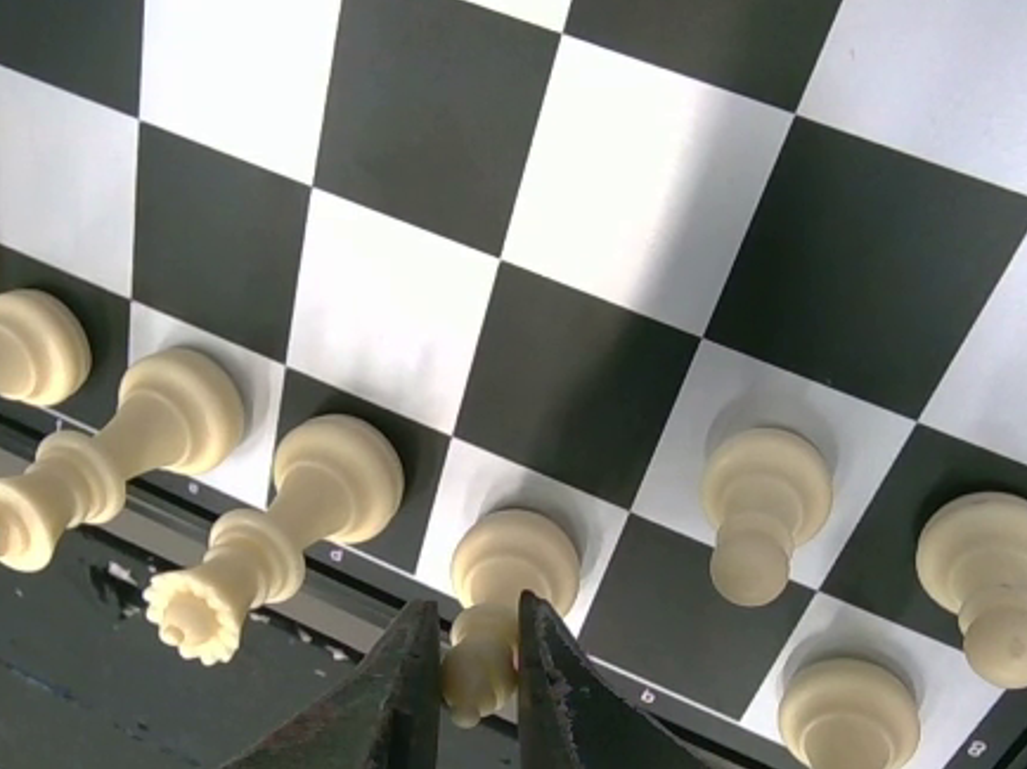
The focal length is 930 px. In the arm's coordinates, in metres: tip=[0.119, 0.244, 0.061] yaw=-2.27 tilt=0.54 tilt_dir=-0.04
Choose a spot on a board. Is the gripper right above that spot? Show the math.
Board: pixel (569, 199)
Where the gripper would land: (484, 613)
Error right in the picture ≈ 0.003 m
Error up in the picture ≈ 0.061 m
Picture right, in the arm's axes = (cos(yaw), sin(yaw)) = (cos(-2.27), sin(-2.27)) = (-0.644, -0.765)
Picture up, in the arm's axes = (-sin(yaw), cos(yaw)) = (0.765, -0.644)
Move = error right × picture right + error up × picture up = 0.003 × (-0.644, -0.765) + 0.061 × (0.765, -0.644) = (0.045, -0.042) m
Goal = tip + move = (0.119, 0.244) + (0.045, -0.042) = (0.164, 0.202) m
Distance to move = √(0.045² + (-0.042)²) = 0.062 m
Lined up (within 0.02 m)? 0.062 ≥ 0.02, so no
